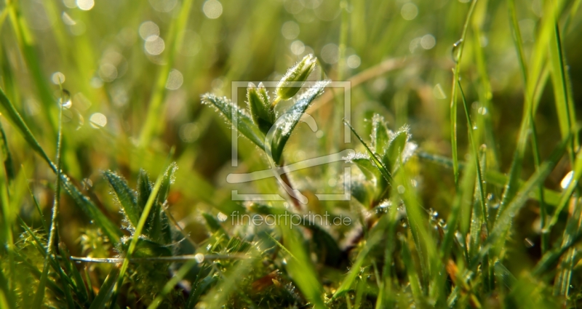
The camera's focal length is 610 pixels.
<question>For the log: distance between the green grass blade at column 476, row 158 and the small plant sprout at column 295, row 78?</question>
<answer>about 26 mm</answer>
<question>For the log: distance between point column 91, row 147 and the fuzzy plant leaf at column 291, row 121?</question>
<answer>about 52 mm</answer>
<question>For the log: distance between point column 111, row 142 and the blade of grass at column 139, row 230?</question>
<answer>about 41 mm</answer>
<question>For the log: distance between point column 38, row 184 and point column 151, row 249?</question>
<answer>about 36 mm</answer>
